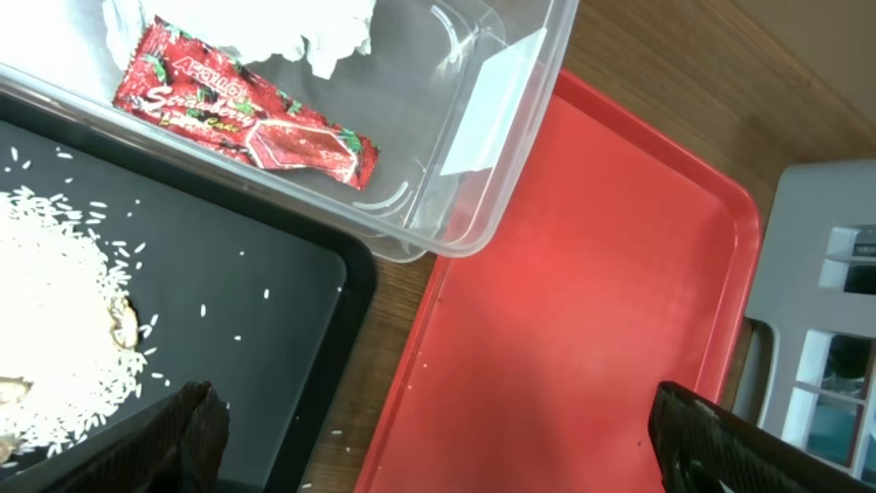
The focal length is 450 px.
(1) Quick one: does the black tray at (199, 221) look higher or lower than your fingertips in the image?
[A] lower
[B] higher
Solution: [B]
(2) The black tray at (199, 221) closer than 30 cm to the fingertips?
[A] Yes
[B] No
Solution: [A]
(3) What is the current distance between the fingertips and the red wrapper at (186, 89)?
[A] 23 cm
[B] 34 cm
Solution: [A]
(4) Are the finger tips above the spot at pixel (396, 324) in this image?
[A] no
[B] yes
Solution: [A]
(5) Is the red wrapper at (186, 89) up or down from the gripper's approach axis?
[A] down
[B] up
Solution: [B]
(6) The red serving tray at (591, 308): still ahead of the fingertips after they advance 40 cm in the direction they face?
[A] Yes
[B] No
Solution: [B]
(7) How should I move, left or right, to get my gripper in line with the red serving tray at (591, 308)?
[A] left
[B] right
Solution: [B]
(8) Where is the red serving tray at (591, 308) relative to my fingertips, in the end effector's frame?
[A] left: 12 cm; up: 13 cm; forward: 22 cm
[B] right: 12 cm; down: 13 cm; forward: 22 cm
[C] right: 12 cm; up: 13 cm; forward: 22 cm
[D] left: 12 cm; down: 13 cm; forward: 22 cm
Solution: [B]
